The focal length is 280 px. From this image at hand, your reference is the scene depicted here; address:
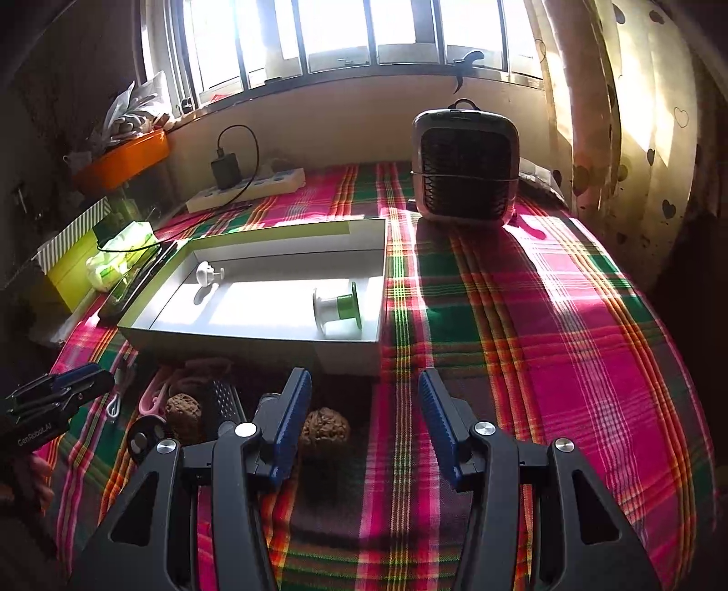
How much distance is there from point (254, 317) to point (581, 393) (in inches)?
10.27

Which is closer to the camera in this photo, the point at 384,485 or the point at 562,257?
the point at 384,485

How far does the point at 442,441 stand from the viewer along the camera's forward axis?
0.082 metres

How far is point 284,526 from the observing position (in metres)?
0.109

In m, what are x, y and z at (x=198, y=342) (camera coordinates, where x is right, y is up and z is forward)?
(-0.115, -0.026, 0.172)

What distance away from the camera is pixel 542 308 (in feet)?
0.651

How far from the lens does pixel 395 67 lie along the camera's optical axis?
40.0 centimetres

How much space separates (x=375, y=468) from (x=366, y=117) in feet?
1.913

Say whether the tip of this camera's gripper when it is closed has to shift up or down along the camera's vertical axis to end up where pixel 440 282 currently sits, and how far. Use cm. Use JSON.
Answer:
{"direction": "up", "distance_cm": 5.6}

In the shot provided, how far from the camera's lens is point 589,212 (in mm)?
313

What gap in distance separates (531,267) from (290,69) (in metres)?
0.599

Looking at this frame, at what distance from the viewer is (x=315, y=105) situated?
464 millimetres

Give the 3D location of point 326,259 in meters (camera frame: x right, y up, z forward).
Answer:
(-0.035, 0.045, 0.274)

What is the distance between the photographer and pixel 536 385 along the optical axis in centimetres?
15.2

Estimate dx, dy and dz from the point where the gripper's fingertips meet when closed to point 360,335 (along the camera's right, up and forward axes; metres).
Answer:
(-0.002, 0.014, 0.071)

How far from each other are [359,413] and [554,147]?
54.6 centimetres

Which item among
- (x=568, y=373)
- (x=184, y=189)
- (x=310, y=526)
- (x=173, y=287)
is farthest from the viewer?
(x=184, y=189)

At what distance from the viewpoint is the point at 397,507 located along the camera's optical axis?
11.5 cm

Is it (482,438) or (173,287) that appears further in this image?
(173,287)

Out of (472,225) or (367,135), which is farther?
(367,135)

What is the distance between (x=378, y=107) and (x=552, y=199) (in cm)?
37.4

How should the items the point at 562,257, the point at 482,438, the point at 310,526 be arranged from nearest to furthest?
1. the point at 482,438
2. the point at 310,526
3. the point at 562,257

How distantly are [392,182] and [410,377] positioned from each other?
0.364 metres

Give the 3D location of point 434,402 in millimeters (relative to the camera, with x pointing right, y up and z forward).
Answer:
(26, -35, 94)

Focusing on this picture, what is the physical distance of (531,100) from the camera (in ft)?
1.288

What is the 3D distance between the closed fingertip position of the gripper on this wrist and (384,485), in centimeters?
6.0

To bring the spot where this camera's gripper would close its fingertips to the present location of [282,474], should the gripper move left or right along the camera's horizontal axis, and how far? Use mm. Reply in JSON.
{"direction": "left", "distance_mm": 25}
